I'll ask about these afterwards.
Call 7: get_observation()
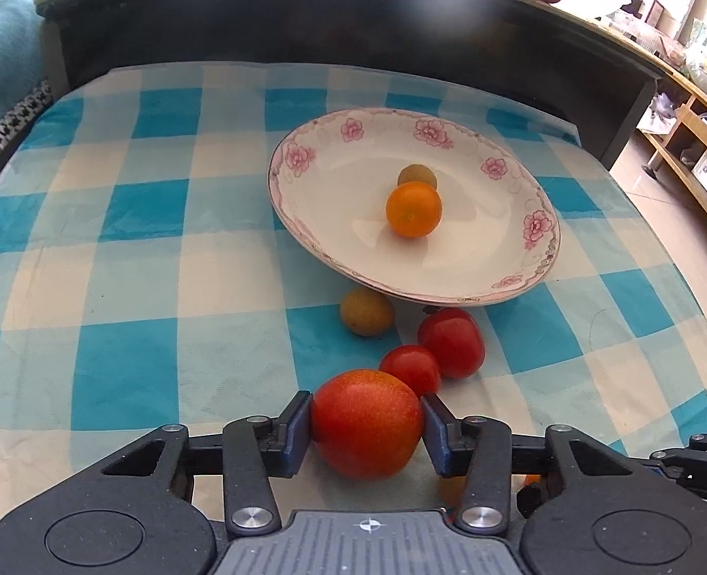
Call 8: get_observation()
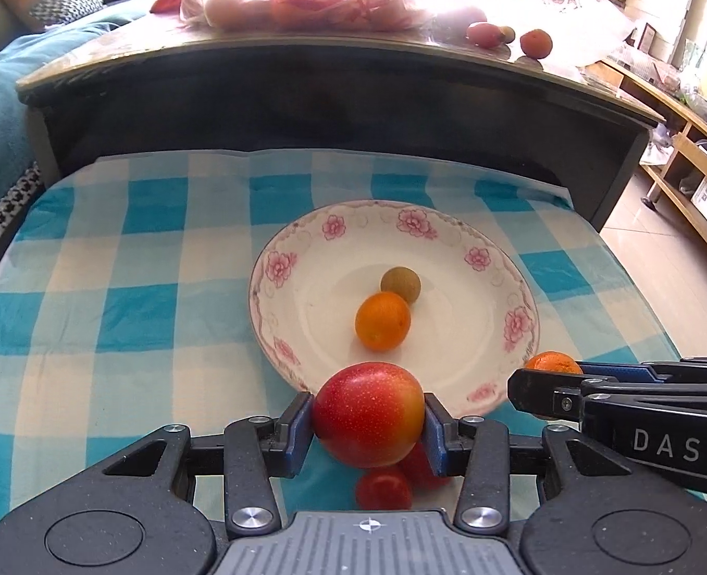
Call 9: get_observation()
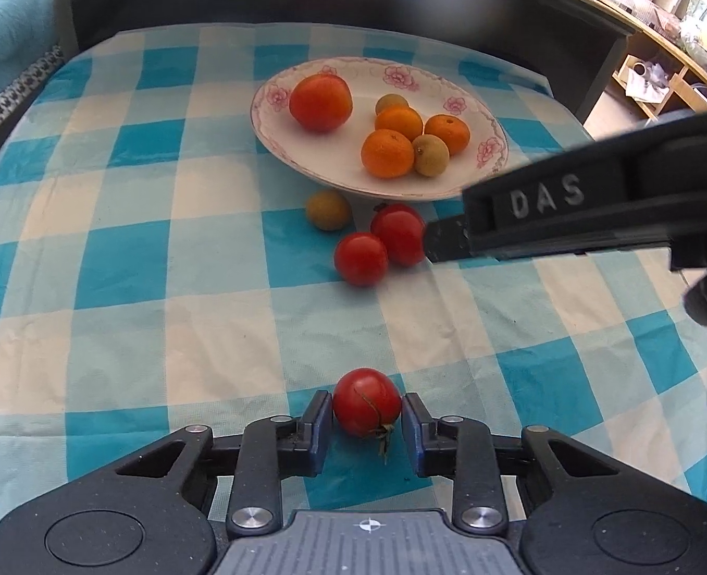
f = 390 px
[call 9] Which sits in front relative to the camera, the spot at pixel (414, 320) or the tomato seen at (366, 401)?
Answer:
The tomato seen at (366, 401).
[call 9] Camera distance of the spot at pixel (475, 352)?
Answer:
196 millimeters.
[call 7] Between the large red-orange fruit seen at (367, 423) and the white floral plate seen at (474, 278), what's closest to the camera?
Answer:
The large red-orange fruit.
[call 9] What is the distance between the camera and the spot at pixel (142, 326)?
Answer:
175 millimeters.
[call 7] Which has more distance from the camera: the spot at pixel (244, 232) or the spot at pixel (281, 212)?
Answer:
The spot at pixel (244, 232).
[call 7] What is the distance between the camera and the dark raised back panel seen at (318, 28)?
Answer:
274 millimeters.
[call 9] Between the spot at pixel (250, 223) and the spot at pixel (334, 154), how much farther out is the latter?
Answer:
34 millimeters.
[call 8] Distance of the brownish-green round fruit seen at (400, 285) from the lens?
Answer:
251 millimeters.
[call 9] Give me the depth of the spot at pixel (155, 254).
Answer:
200 millimeters.
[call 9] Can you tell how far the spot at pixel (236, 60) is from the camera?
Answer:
321 millimeters.
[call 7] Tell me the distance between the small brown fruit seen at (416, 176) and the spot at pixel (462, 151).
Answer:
68 millimeters.
